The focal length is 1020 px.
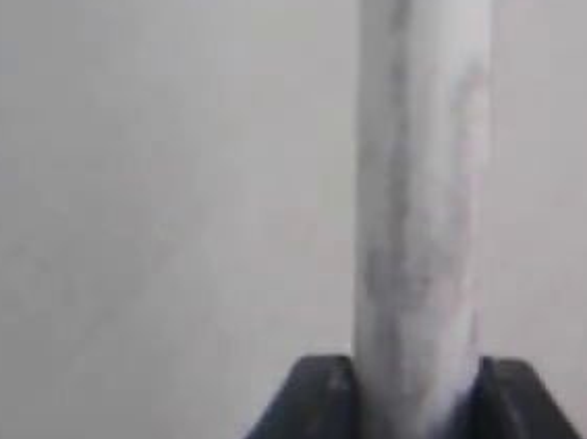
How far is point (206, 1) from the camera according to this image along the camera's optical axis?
142mm

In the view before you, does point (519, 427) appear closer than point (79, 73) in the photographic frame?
Yes

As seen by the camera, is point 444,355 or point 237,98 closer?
point 444,355

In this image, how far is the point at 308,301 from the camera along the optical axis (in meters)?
0.153

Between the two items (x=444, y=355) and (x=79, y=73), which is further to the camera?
(x=79, y=73)

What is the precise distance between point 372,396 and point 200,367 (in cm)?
5.4

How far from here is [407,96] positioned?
0.096 metres

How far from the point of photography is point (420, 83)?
96 millimetres

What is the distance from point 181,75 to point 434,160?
57mm

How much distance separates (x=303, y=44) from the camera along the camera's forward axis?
14.3cm

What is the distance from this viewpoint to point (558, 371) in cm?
15.5

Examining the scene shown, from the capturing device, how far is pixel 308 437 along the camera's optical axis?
96mm

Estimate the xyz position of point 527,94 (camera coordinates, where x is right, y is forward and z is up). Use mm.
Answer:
(34, 145, 18)

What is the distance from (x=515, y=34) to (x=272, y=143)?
38 mm

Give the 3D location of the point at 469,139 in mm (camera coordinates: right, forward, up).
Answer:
(17, 99, 8)

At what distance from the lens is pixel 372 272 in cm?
10.5

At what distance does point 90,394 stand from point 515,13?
83 millimetres

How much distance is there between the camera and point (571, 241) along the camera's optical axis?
0.151 metres

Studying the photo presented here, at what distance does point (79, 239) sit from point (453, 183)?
6.9 centimetres

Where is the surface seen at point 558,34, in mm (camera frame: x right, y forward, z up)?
(38, 143, 27)
